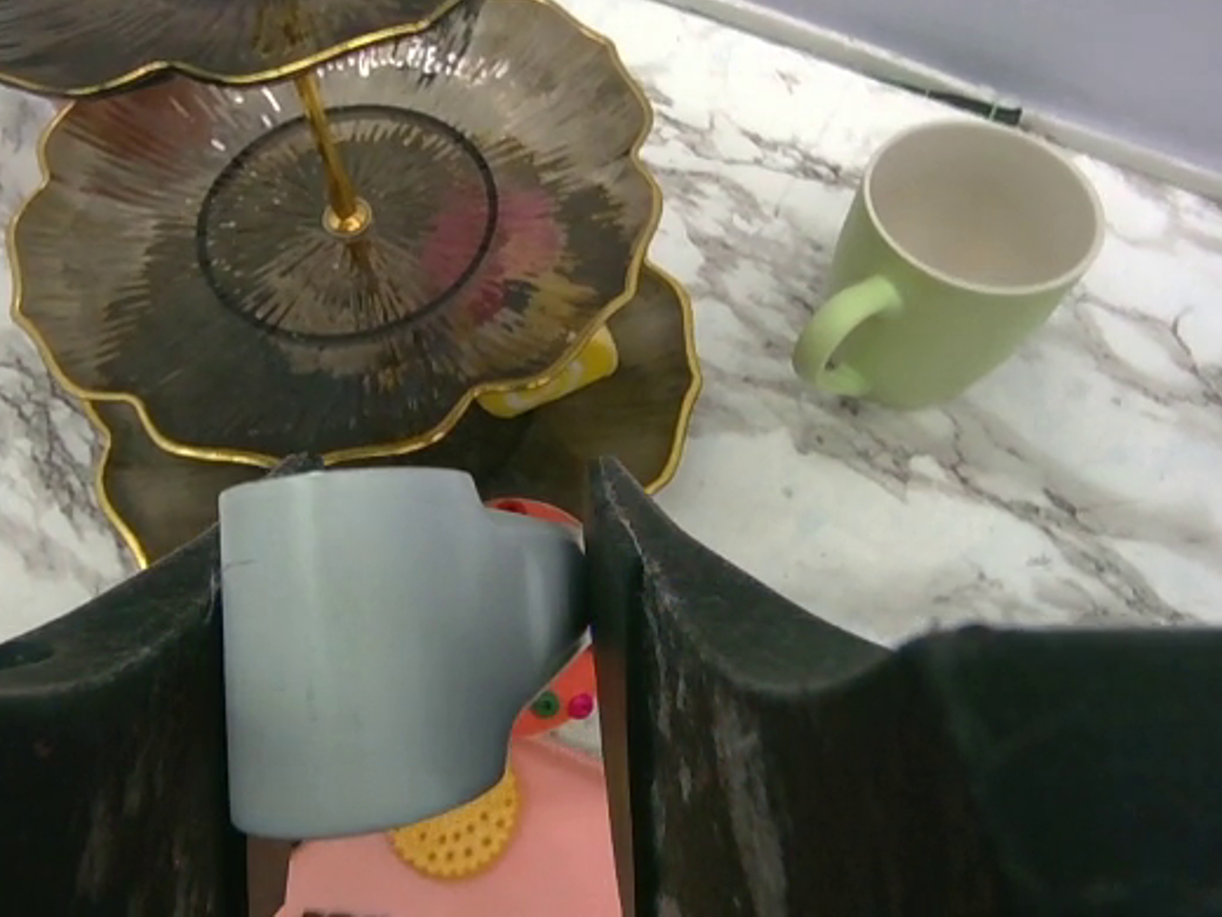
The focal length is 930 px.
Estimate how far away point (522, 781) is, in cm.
32.0
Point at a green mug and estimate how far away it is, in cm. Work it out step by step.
Pixel: (964, 248)
Edge pixels: (903, 407), (1013, 132)
Apparent size = √((1013 - 903)² + (407 - 132)²) = 296 px
Real size ≈ 11.4 cm
Depth = focal length · real size / apparent size = 930 · 11.4 / 296 = 35.8 cm
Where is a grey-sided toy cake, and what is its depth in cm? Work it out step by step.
Pixel: (377, 673)
Edge pixels: (398, 469), (410, 824)
Apparent size = √((410 - 398)² + (824 - 469)²) = 355 px
Real size ≈ 3.2 cm
Depth = focal length · real size / apparent size = 930 · 3.2 / 355 = 8.4 cm
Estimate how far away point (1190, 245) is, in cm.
43.2
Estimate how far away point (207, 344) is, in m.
0.268
